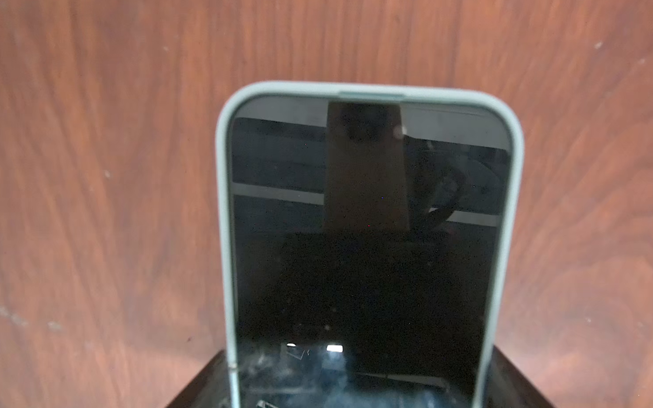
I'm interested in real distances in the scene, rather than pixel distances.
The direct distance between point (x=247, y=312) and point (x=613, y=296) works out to 11 centimetres.
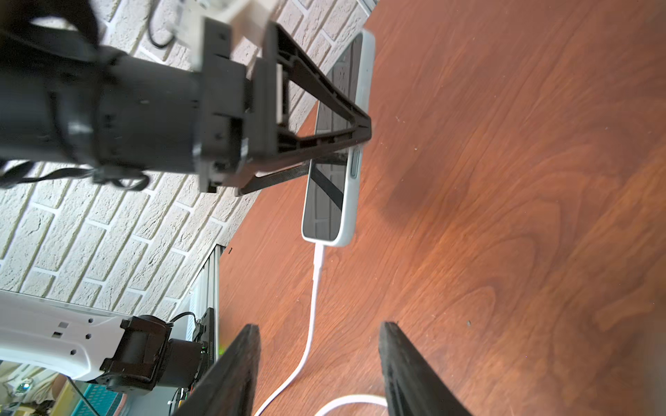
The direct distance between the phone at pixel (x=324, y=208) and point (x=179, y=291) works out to 69 centimetres.
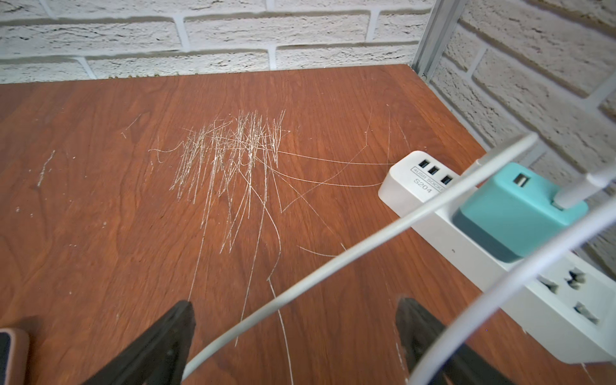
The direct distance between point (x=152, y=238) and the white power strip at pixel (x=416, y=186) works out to 24 centimetres.
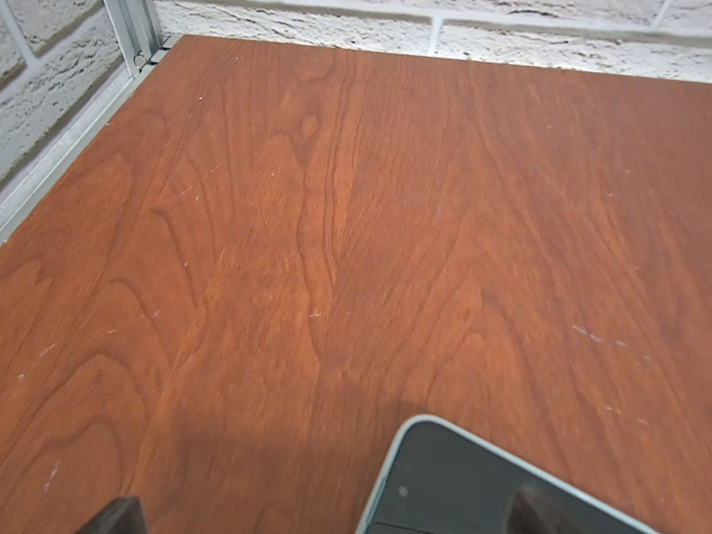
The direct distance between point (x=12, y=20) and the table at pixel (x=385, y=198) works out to 28 centimetres.
